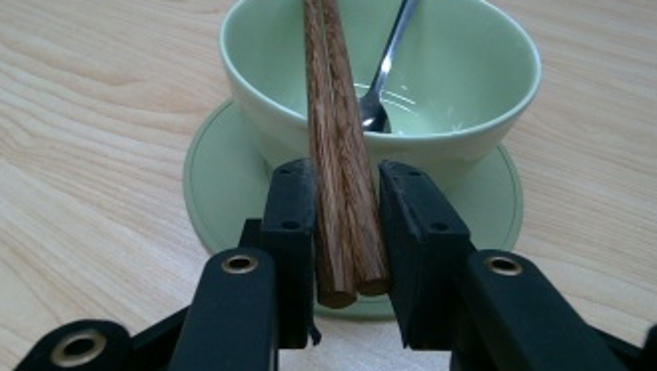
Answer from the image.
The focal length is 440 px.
front-most of the point at <8, 86>, the point at <272, 312> - the point at <272, 312>
the point at <370, 324> compared to the point at <156, 134>, nearer - the point at <370, 324>
camera-nearest of the point at <570, 320> and the point at <310, 216> - the point at <570, 320>
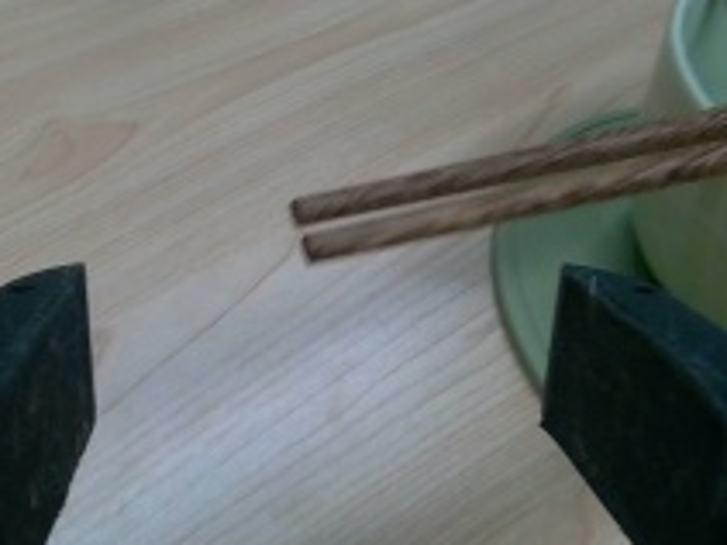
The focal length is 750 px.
front-most of the point at <173, 201>, the point at <246, 22> - the point at <173, 201>
camera-nearest of the point at <473, 256> and the point at <329, 457> - the point at <329, 457>
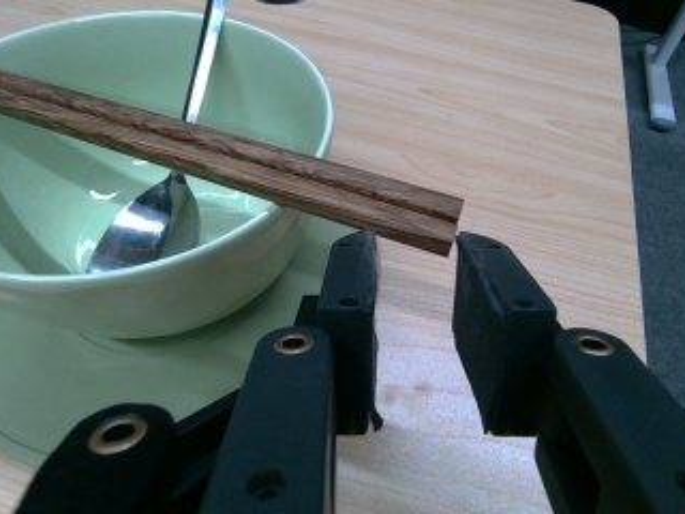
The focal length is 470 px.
front-most of the point at <41, 341>, the point at <349, 125> - the point at <41, 341>
camera-nearest of the point at <343, 358> and the point at <73, 380> - the point at <343, 358>
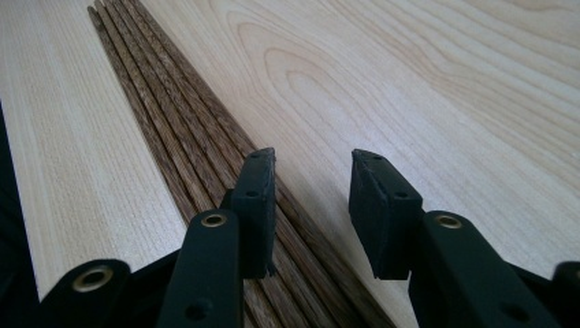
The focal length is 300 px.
front-most of the point at <558, 66>, the point at <341, 22> - the point at <558, 66>
camera-nearest of the point at <82, 134> and the point at <345, 243> - the point at <345, 243>
